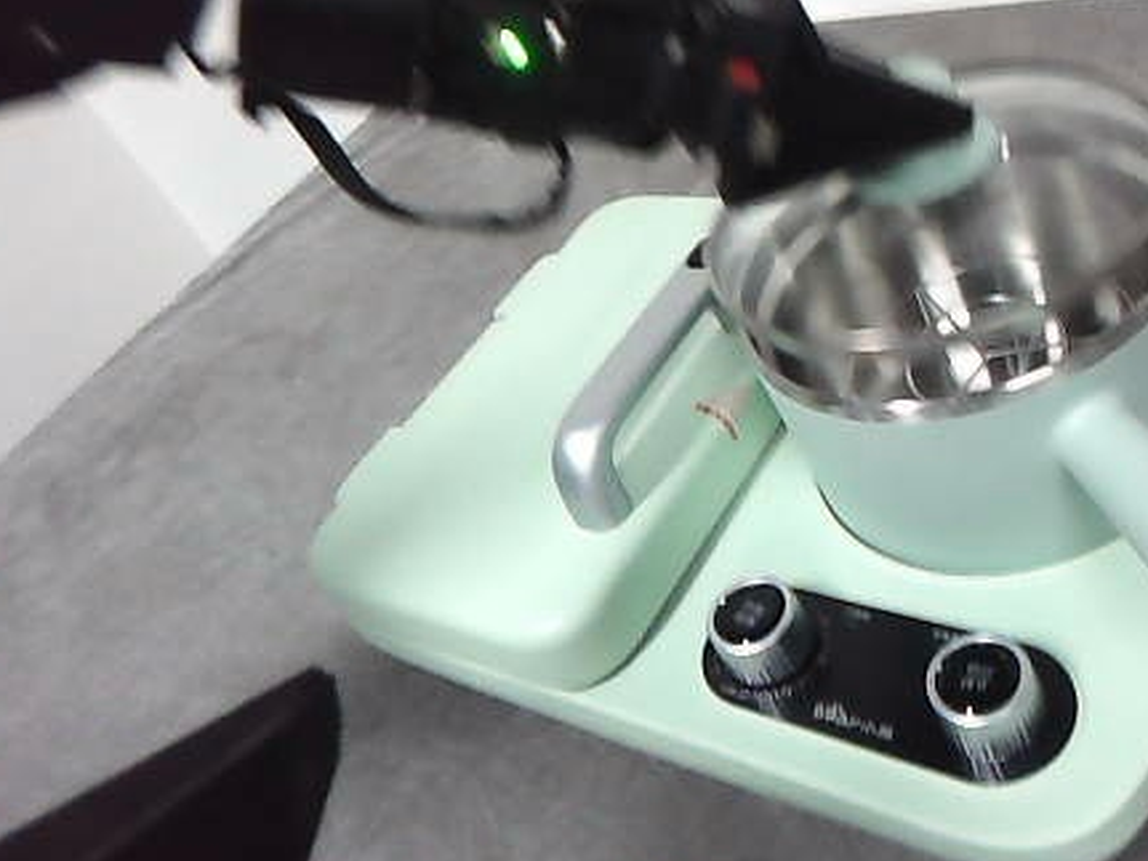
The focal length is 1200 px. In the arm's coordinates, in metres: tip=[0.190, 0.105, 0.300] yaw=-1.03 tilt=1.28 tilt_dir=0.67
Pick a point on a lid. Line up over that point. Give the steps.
Lid: pixel (1133, 179)
Where the gripper would land: below the image
Gap right in the image ≈ 0.078 m
Gap up in the image ≈ 0.280 m
Image right, in the arm's axes = (cos(yaw), sin(yaw)) = (cos(-1.03), sin(-1.03)) = (0.515, -0.857)
Image up, in the arm's axes = (-sin(yaw), cos(yaw)) = (0.857, 0.515)
Move = gap right × image right + gap up × image up = 0.078 × (0.515, -0.857) + 0.280 × (0.857, 0.515) = (0.280, 0.077) m
Goal = tip + move = (0.190, 0.105) + (0.280, 0.077) = (0.470, 0.182) m
Distance to move = √(0.280² + 0.077²) = 0.290 m
Lined up before moving (within 0.02 m)? 0.290 ≥ 0.02, so no
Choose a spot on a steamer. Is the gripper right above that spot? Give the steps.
Steamer: pixel (1026, 459)
Where the gripper would land: below the image
Gap right in the image ≈ 0.021 m
Gap up in the image ≈ 0.198 m
Image right, in the arm's axes = (cos(yaw), sin(yaw)) = (cos(-1.03), sin(-1.03)) = (0.515, -0.857)
Image up, in the arm's axes = (-sin(yaw), cos(yaw)) = (0.857, 0.515)
Move = gap right × image right + gap up × image up = 0.021 × (0.515, -0.857) + 0.198 × (0.857, 0.515) = (0.181, 0.084) m
Goal = tip + move = (0.190, 0.105) + (0.181, 0.084) = (0.371, 0.189) m
Distance to move = √(0.181² + 0.084²) = 0.200 m
Lined up (within 0.02 m)? 0.200 ≥ 0.02, so no
